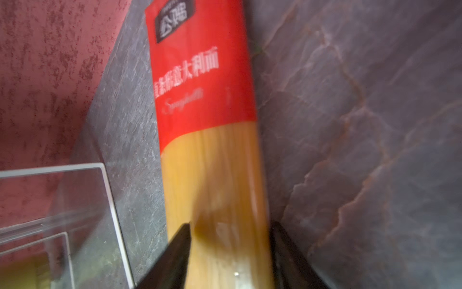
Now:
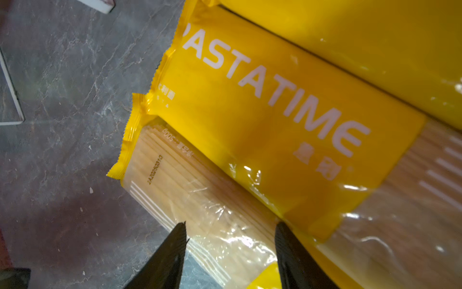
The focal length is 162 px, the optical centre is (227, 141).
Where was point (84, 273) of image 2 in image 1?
out of view
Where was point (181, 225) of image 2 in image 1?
on the gripper
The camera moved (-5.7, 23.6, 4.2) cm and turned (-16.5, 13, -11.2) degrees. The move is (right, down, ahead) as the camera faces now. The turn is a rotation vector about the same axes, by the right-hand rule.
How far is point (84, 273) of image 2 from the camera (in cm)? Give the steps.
In image 1: out of view, so can't triangulate
Depth ≈ 27.0 cm
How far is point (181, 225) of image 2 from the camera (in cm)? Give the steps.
In image 1: it moves with the camera, so can't triangulate
Depth ≈ 9.1 cm
